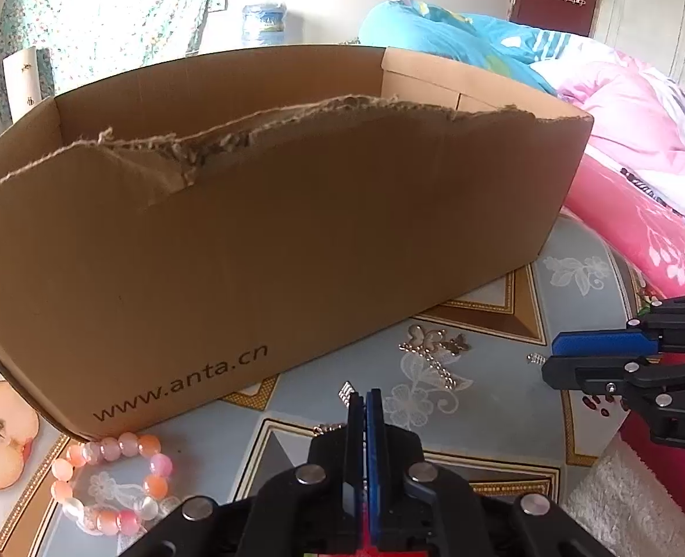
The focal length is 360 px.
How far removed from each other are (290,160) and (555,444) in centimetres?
15.9

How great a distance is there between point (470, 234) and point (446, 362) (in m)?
0.063

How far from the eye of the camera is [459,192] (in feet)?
0.448

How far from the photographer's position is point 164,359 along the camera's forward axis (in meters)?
0.109

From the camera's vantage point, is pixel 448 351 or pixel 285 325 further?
pixel 448 351

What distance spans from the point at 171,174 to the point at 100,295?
0.129 feet

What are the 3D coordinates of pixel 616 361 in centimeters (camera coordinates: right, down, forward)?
(12.0, 3.3, 12.0)

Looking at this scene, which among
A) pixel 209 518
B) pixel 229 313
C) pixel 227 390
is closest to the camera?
pixel 209 518

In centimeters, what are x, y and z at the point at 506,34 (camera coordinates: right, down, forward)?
(37.4, -59.7, 64.1)

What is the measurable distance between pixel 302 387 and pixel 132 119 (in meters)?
0.238

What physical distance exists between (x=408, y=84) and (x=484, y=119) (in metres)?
0.210

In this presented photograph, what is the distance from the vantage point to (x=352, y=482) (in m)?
0.073

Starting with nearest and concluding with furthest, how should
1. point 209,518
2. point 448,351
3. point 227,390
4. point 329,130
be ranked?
point 209,518 → point 329,130 → point 227,390 → point 448,351

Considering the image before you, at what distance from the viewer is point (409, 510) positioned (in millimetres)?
65

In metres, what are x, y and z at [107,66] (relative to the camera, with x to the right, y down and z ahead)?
(-1.273, -1.191, 1.380)

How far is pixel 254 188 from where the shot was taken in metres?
0.090

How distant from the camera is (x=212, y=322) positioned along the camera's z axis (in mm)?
112

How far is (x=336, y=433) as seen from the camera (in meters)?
0.094

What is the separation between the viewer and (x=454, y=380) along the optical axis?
0.156 m

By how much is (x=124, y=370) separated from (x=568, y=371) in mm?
185

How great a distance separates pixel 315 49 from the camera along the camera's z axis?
0.267 m

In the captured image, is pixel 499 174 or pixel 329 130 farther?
pixel 499 174

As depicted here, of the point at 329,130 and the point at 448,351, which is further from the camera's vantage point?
the point at 448,351
